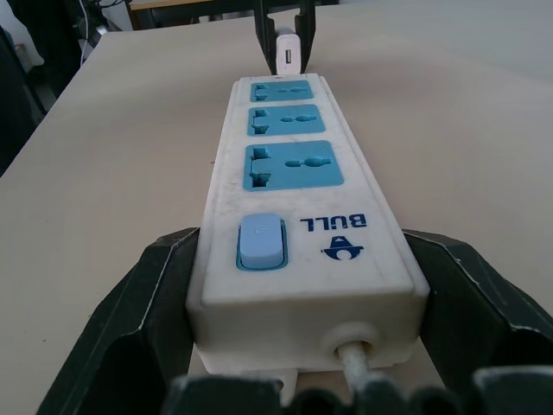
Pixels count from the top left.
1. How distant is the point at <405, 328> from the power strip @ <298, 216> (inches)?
It's about 1.5 inches.
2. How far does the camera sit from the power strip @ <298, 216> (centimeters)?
Its depth is about 9.3 centimeters.
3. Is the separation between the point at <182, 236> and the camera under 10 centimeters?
yes
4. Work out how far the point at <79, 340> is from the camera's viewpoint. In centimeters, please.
Maybe 5.9 centimeters.
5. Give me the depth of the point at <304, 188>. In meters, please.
0.105 meters, roughly.
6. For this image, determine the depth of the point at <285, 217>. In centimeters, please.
Roughly 9.3 centimeters.
